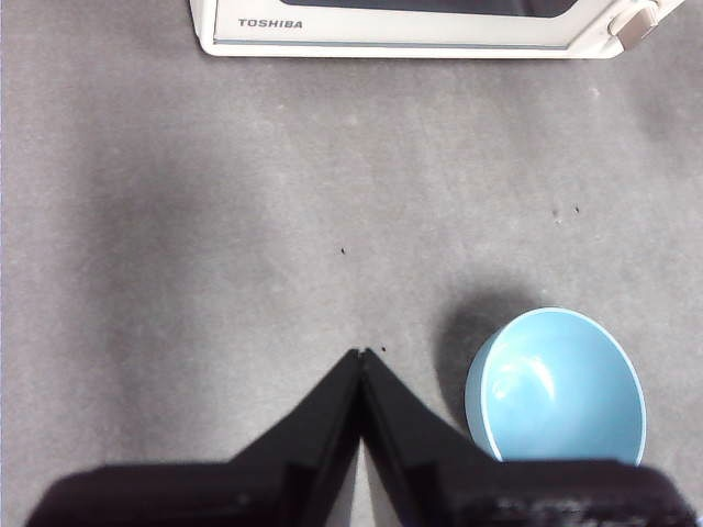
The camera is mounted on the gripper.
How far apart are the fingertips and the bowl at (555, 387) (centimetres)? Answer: ~28.9 centimeters.
